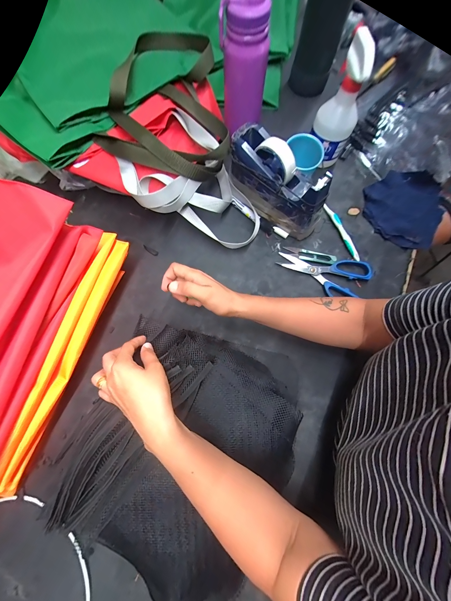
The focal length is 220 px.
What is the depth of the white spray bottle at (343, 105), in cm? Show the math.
Endpoints: (365, 25), (322, 167)
Real size ~ 27.6 cm
Apparent size = sqrt((365 - 322)**2 + (167 - 25)**2) = 148 px
Depth = focal length * real size / apparent size = 220 * 27.6 / 148 = 41.0 cm
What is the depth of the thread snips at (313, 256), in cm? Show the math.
Endpoints: (283, 249), (336, 260)
Real size ~ 10.9 cm
Apparent size = sqrt((336 - 283)**2 + (260 - 249)**2) = 54 px
Depth = focal length * real size / apparent size = 220 * 10.9 / 54 = 44.4 cm
